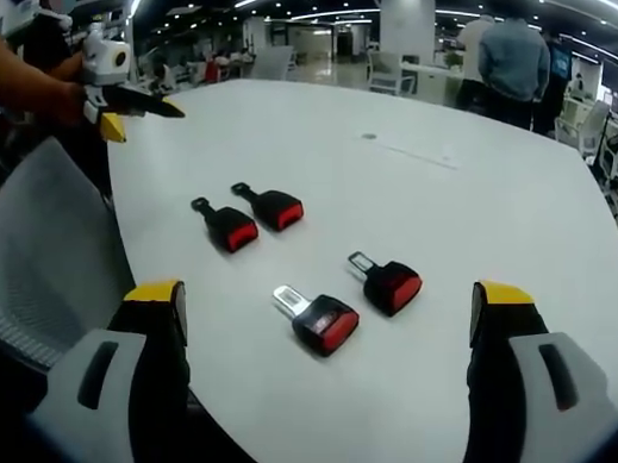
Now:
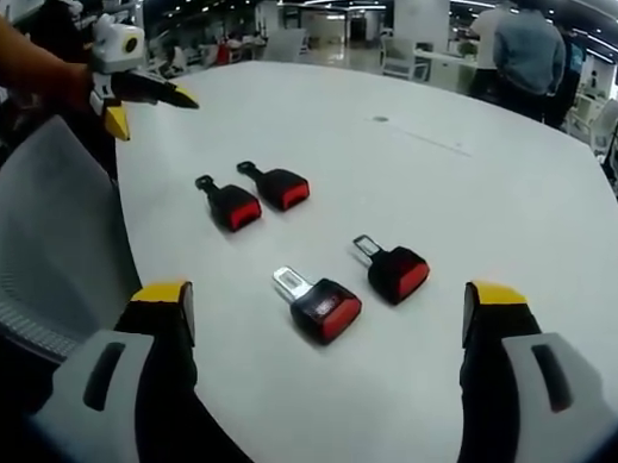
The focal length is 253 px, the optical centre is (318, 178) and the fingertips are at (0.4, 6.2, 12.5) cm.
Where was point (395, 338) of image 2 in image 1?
[392, 348]
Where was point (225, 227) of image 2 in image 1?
[223, 248]
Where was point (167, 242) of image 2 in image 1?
[166, 262]
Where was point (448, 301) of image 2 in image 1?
[440, 311]
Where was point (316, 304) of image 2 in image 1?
[315, 319]
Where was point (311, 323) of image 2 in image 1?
[313, 336]
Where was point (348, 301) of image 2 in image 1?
[346, 315]
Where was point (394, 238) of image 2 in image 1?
[388, 253]
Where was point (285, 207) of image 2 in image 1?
[280, 227]
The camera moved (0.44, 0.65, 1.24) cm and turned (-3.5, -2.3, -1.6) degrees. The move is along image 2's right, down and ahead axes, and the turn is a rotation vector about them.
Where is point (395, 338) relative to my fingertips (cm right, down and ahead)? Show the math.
Match in image 1: (392, 348)
Lens distortion: too large to triangulate
Estimated depth ≈ 18.3 cm
Right of the camera ≈ 6.8 cm
Down from the camera ≈ 14.2 cm
Offset = (right, down, depth) − fingertips = (6.8, 14.2, 18.3) − (0.4, 6.2, 12.5) = (6.4, 8.0, 5.8) cm
Between the fingers? no
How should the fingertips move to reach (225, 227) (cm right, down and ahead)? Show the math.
Match in image 1: (223, 248)
Lens distortion: small
Without the rotation = (223, 248) rotated by (3.5, 2.3, 1.6) degrees = (234, 228)
Parallax in x = 234 − 225 = 9 px, too small to triangulate
Estimated depth ≈ 30.9 cm
Right of the camera ≈ -12.1 cm
Down from the camera ≈ 6.5 cm
Offset = (right, down, depth) − fingertips = (-12.1, 6.5, 30.9) − (0.4, 6.2, 12.5) = (-12.5, 0.3, 18.4) cm
Between the fingers? no
